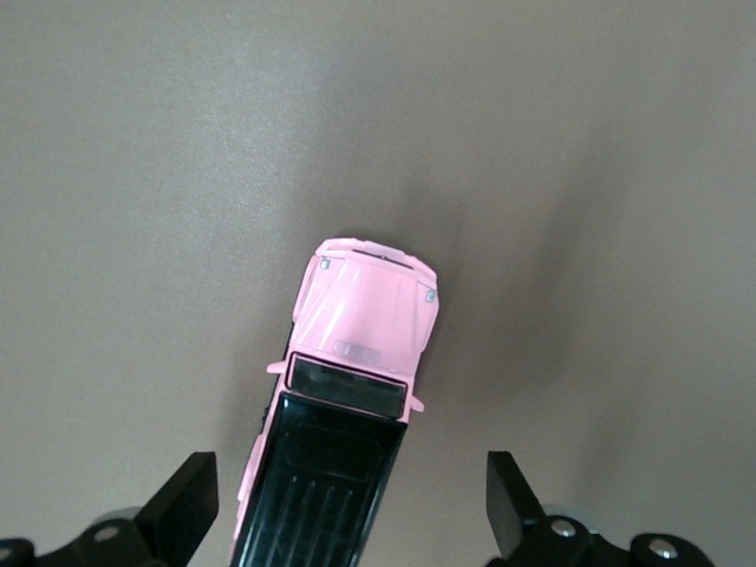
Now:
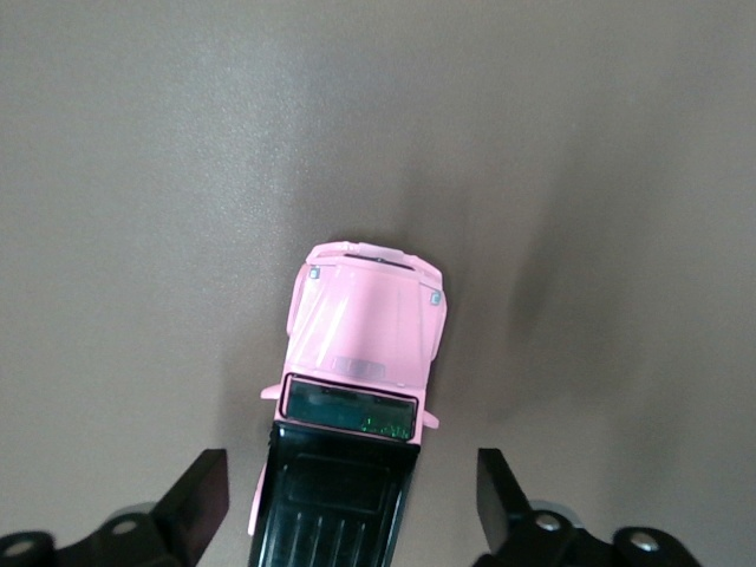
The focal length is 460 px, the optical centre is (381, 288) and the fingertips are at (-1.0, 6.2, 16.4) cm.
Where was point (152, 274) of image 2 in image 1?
[169, 252]
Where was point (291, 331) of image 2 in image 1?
[298, 315]
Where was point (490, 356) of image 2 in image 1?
[473, 353]
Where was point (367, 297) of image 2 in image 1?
[370, 289]
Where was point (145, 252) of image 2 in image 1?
[164, 231]
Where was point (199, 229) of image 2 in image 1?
[217, 215]
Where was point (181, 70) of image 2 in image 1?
[216, 68]
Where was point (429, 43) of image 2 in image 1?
[443, 68]
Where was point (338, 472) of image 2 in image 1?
[332, 442]
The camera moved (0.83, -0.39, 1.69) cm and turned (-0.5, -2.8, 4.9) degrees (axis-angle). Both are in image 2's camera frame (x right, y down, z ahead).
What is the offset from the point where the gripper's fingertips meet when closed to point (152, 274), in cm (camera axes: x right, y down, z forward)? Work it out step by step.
Same point in image 1: (169, 252)
Lens distortion: small
Without the rotation = (169, 252) rotated by (0.5, 2.8, -4.9) degrees = (193, 266)
Disparity in x = 193 − 152 = 41 px
Pixels from centre = 193 − 381 = -188 px
Depth = (focal length × move right − pixels from centre × move ahead) ÷ disparity = (460 × 0.83 − (-188) × 1.69) ÷ 41 = (381.8 − (-317.72)) ÷ 41 = 699.52 ÷ 41 = 17.1 cm
Right of the camera = (x − centre x) × depth ÷ focal length = (152 − 381) × 17.1 ÷ 460 = -8.5 cm
Down from the camera = (y − centre y) × depth ÷ focal length = (274 − 288) × 17.1 ÷ 460 = -0.5 cm
From the fingertips = (right, down, depth) − fingertips = (-8.5, -0.5, 17.1) − (-1.0, 6.2, 16.4) = (-7.5, -6.7, 0.7) cm
Would the fingertips close on that exact spot? no
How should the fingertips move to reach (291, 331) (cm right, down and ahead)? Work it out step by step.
Same point in image 1: (298, 315)
Lens distortion: small
Without the rotation = (298, 315) rotated by (0.5, 2.8, -4.9) degrees = (323, 317)
Disparity in x = 323 − 291 = 32 px
Pixels from centre = 323 − 381 = -58 px
Depth = (focal length × move right − pixels from centre × move ahead) ÷ disparity = (460 × 0.83 − (-58) × 1.69) ÷ 32 = (381.8 − (-98.02)) ÷ 32 = 479.82 ÷ 32 = 15.0 cm
Right of the camera = (x − centre x) × depth ÷ focal length = (291 − 381) × 15.0 ÷ 460 = -2.9 cm
Down from the camera = (y − centre y) × depth ÷ focal length = (331 − 288) × 15.0 ÷ 460 = 1.4 cm
From the fingertips = (right, down, depth) − fingertips = (-2.9, 1.4, 15.0) − (-1.0, 6.2, 16.4) = (-1.9, -4.8, -1.4) cm
Would the fingertips close on that exact spot? no
